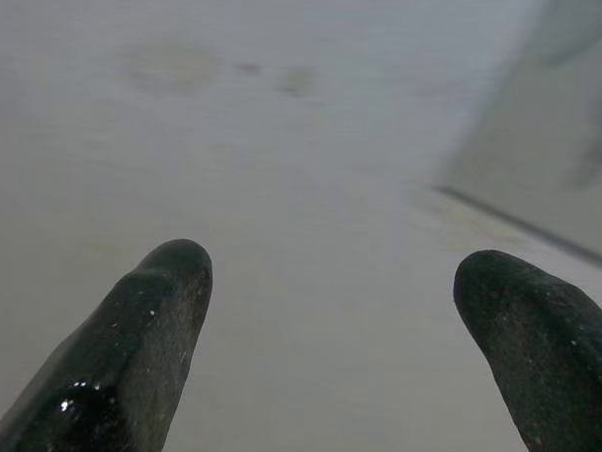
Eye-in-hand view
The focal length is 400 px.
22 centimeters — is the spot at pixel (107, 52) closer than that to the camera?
no
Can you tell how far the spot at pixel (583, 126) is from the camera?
31.7 centimeters
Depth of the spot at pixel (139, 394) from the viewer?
6.3 centimeters
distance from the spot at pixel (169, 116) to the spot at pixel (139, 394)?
32.9 centimeters
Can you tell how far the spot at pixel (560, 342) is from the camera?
6.5 centimeters
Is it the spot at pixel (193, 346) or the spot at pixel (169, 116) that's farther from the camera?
the spot at pixel (169, 116)
